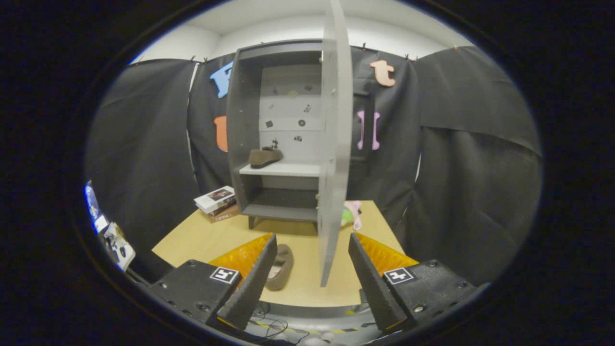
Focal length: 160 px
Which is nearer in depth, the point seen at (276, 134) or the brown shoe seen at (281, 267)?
The brown shoe.

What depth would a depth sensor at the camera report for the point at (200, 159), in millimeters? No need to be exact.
About 1016 mm.

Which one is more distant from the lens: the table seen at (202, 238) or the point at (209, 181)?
The point at (209, 181).

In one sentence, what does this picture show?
A two-fingered gripper reaches toward a table where a grey cabinet stands with its door open, with one brown shoe on a shelf inside and another on the tabletop.

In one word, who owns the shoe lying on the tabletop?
Unknown

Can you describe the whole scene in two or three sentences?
A fisheye view shows a light wooden table with an open grey cabinet on it, a brown shoe on a shelf and another brown shoe on the table in front. Black curtains surround the area, with colourful letter shapes hung on them behind the cabinet. Two dark gripper fingers with orange parts and black-and-white markers extend in from the bottom.

